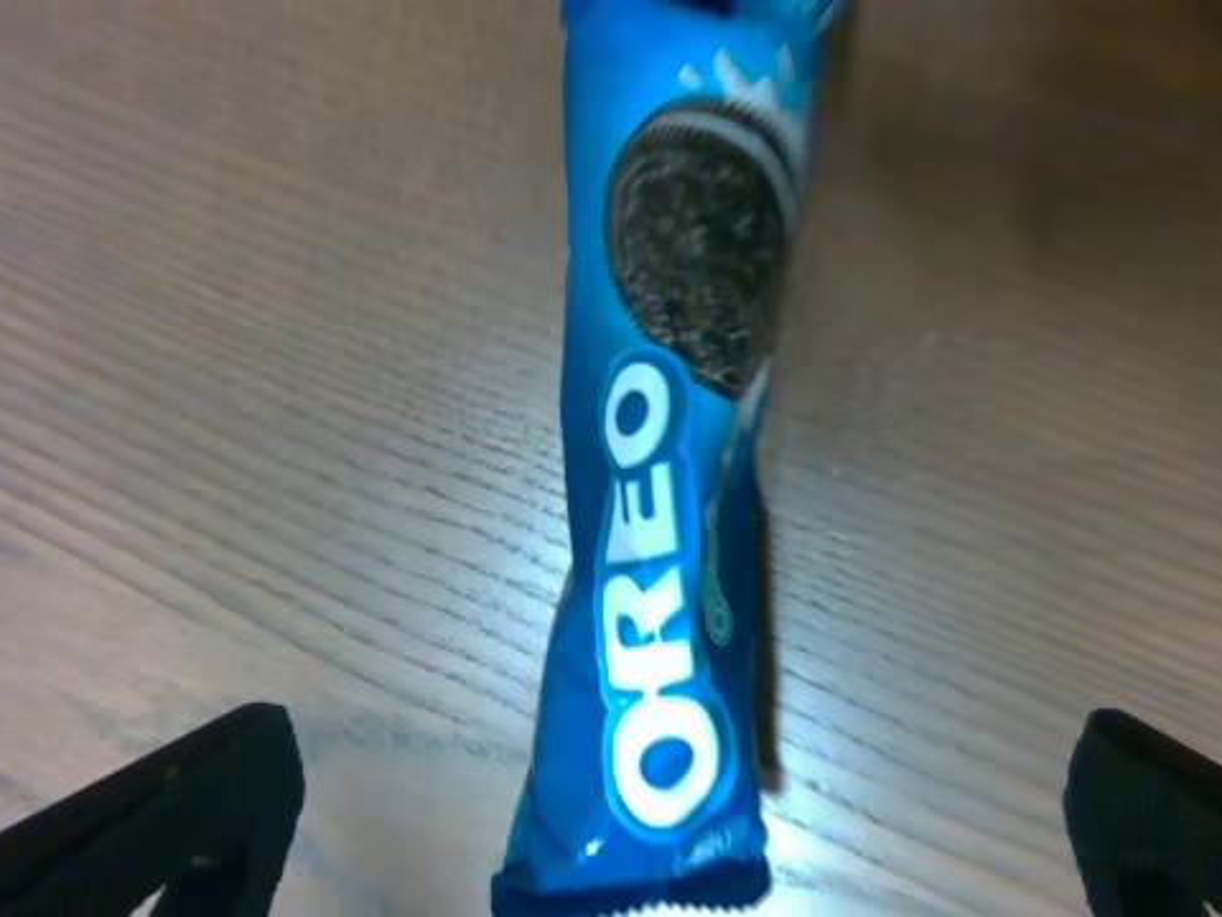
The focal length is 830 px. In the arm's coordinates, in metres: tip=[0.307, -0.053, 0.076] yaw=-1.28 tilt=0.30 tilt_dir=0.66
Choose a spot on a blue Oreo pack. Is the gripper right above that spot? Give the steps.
Blue Oreo pack: pixel (637, 831)
Going straight down, the gripper lands at: (700, 615)
Gap right in the image ≈ -0.011 m
Gap up in the image ≈ -0.044 m
Image right, in the arm's axes = (cos(yaw), sin(yaw)) = (cos(-1.28), sin(-1.28)) = (0.287, -0.958)
Image up, in the arm's axes = (-sin(yaw), cos(yaw)) = (0.958, 0.287)
Move = gap right × image right + gap up × image up = -0.011 × (0.287, -0.958) + (-0.044) × (0.958, 0.287) = (-0.045, -0.002) m
Target = tip + move = (0.307, -0.053) + (-0.045, -0.002) = (0.262, -0.055) m
Length of the move = √((-0.045)² + (-0.002)²) = 0.045 m
Lined up (within 0.02 m)? 0.045 ≥ 0.02, so no
